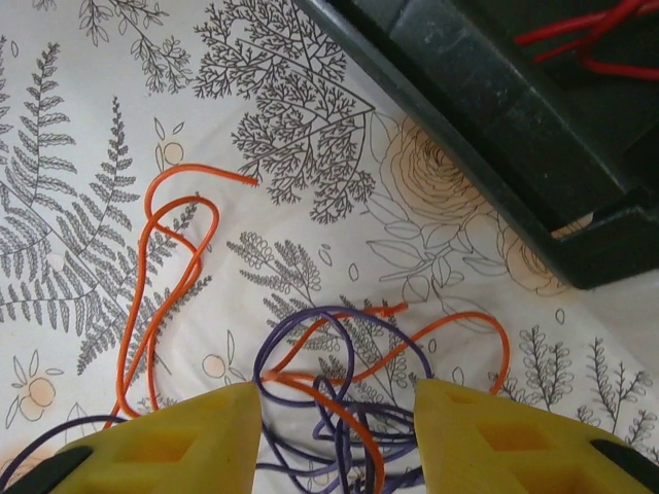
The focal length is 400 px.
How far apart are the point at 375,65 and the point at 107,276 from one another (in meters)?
0.112

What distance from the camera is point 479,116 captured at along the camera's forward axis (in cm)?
8.9

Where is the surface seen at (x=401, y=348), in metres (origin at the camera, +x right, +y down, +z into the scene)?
(0.022, 0.033, 0.130)

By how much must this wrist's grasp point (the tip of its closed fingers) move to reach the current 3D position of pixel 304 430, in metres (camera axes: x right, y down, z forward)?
(-0.011, 0.027, 0.042)

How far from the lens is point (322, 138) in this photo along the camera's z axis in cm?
12.9

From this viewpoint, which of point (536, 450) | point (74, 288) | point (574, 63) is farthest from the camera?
point (74, 288)

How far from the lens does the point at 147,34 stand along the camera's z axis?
133 mm

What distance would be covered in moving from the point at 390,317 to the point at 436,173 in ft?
0.157

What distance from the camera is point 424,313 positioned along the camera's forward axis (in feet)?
0.422

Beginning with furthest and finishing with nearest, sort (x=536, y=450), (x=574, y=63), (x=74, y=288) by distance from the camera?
(x=74, y=288) → (x=574, y=63) → (x=536, y=450)

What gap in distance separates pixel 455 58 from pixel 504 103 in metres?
0.014

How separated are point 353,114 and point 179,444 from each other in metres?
0.101

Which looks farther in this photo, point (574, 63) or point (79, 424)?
point (79, 424)

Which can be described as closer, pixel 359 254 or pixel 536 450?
pixel 536 450

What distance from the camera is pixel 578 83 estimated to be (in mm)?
117

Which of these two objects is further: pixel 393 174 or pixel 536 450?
pixel 393 174

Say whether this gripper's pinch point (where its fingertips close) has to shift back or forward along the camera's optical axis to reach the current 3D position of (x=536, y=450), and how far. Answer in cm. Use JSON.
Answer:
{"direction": "back", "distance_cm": 2.6}

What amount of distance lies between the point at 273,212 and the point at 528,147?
77 mm

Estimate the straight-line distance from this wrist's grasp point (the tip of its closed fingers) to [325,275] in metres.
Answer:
0.046

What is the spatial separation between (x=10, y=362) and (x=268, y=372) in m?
0.097

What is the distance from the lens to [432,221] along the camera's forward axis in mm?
127

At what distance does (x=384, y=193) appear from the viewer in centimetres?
12.8

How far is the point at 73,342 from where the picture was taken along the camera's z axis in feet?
0.467

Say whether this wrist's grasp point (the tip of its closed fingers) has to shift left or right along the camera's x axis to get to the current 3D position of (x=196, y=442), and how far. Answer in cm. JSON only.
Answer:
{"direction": "left", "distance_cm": 2.4}

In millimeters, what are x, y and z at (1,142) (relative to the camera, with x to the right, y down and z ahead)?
(-117, -37, 140)

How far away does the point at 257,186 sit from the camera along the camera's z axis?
0.132 m

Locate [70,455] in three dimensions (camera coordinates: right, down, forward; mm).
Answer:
(-41, 32, 62)
